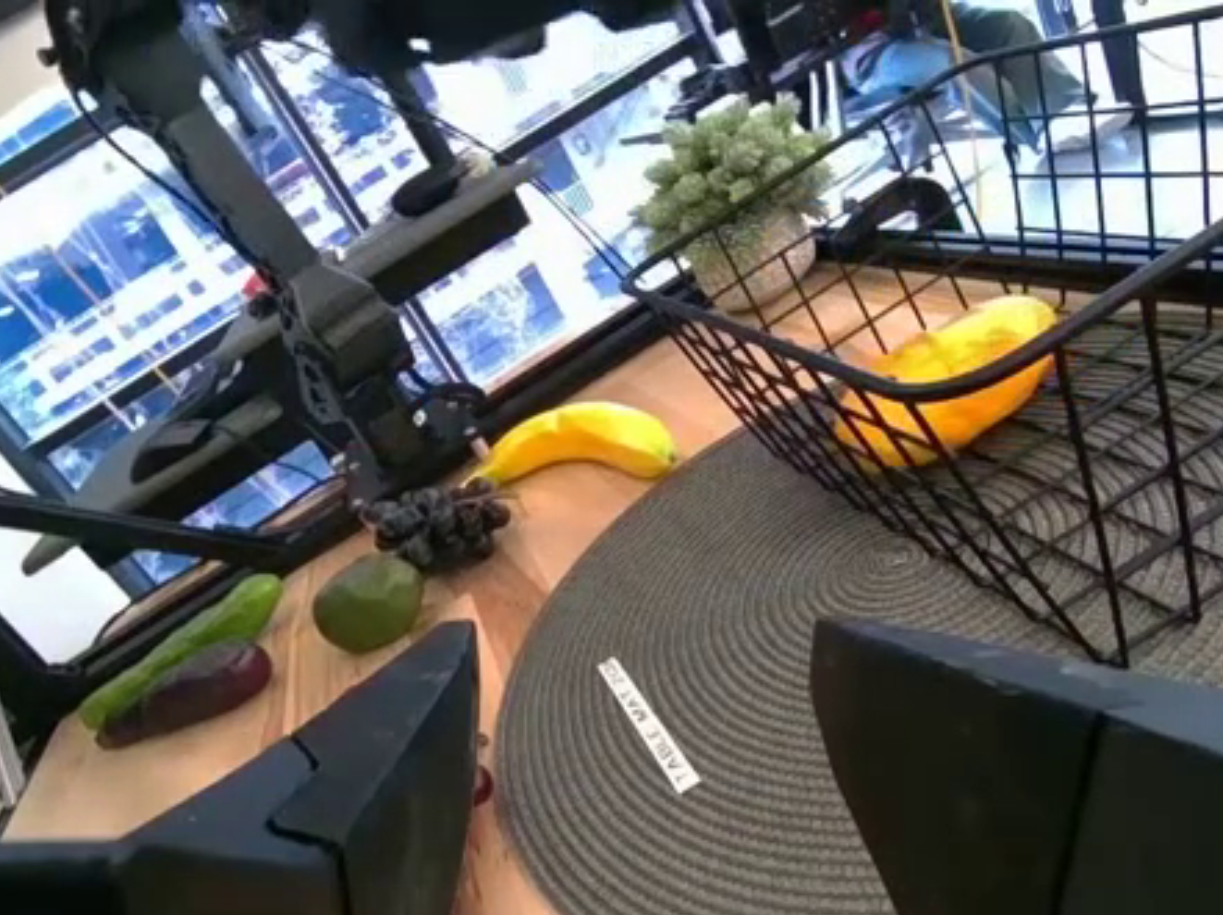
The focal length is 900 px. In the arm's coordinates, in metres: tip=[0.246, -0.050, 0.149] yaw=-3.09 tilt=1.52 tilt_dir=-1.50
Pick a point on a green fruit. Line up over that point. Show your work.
Green fruit: at (367, 600)
Where the gripper would land: below the picture
Offset right in the picture ≈ -0.212 m
Offset up in the picture ≈ 0.372 m
Picture right, in the arm's axes = (cos(yaw), sin(yaw)) = (cos(-3.09), sin(-3.09)) = (-0.999, -0.052)
Picture up, in the arm's axes = (-sin(yaw), cos(yaw)) = (0.052, -0.999)
Move = offset right × picture right + offset up × picture up = -0.212 × (-0.999, -0.052) + 0.372 × (0.052, -0.999) = (0.231, -0.361) m
Target = tip + move = (0.246, -0.050) + (0.231, -0.361) = (0.477, -0.411) m
Distance to move = √(0.231² + (-0.361)²) = 0.429 m
Already lined up (within 0.02 m)? 0.429 ≥ 0.02, so no
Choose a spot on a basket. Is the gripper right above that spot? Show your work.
Basket: at (1193, 309)
Where the gripper would land: below the picture
Offset right in the picture ≈ 0.231 m
Offset up in the picture ≈ 0.317 m
Picture right, in the arm's axes = (cos(yaw), sin(yaw)) = (cos(-3.09), sin(-3.09)) = (-0.999, -0.052)
Picture up, in the arm's axes = (-sin(yaw), cos(yaw)) = (0.052, -0.999)
Move = offset right × picture right + offset up × picture up = 0.231 × (-0.999, -0.052) + 0.317 × (0.052, -0.999) = (-0.214, -0.329) m
Target = tip + move = (0.246, -0.050) + (-0.214, -0.329) = (0.032, -0.379) m
Distance to move = √((-0.214)² + (-0.329)²) = 0.392 m
Lined up (within 0.02 m)? 0.392 ≥ 0.02, so no
